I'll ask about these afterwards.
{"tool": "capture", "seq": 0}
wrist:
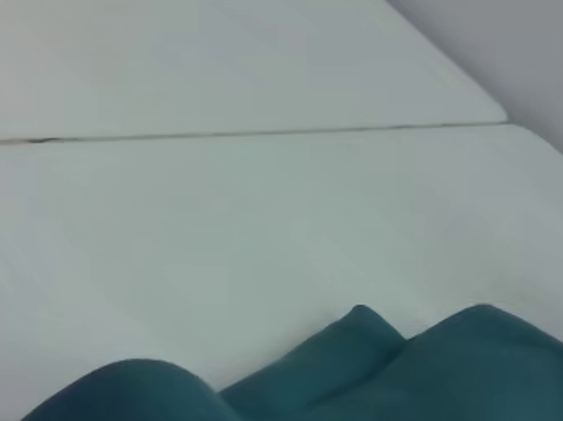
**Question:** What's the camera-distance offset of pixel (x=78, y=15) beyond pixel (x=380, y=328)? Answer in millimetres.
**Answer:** 131 mm

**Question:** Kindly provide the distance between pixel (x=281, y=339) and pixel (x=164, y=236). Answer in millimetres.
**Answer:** 63 mm

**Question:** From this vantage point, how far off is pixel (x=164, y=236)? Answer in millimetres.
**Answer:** 409 mm

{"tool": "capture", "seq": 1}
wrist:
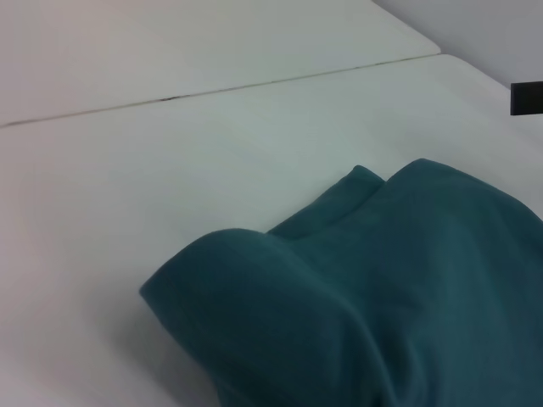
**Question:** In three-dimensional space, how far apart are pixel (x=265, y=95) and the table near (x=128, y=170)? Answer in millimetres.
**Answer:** 168 mm

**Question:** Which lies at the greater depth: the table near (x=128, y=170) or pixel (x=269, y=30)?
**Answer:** Pixel (x=269, y=30)

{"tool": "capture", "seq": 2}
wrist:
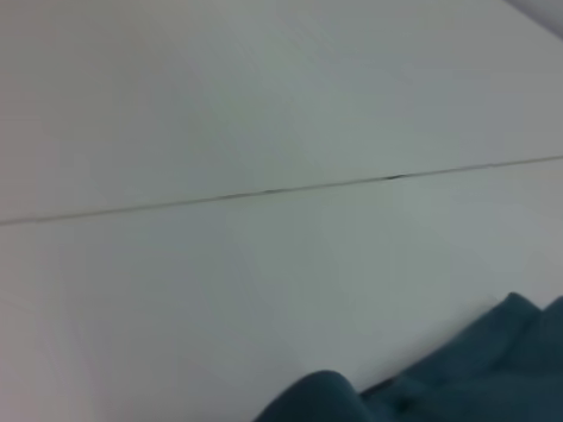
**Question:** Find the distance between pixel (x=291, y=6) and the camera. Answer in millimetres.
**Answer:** 705 mm

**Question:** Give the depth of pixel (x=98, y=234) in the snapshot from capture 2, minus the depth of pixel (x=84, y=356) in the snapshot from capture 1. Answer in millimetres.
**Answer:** 151 mm

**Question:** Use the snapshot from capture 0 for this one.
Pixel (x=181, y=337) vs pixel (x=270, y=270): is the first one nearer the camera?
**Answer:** Yes

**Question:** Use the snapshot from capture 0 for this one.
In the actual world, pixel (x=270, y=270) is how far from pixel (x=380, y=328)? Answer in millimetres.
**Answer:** 59 mm

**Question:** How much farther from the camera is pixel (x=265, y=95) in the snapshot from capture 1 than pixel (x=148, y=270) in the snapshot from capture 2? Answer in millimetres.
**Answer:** 79 mm

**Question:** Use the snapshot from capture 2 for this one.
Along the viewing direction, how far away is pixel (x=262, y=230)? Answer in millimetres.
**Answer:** 410 mm

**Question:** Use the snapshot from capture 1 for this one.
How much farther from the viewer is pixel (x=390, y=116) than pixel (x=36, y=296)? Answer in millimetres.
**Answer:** 260 mm

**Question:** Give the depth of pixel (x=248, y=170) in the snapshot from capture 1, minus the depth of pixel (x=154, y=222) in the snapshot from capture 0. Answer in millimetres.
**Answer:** -68 mm

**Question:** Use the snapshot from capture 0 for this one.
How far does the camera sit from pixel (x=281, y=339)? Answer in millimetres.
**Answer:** 397 mm

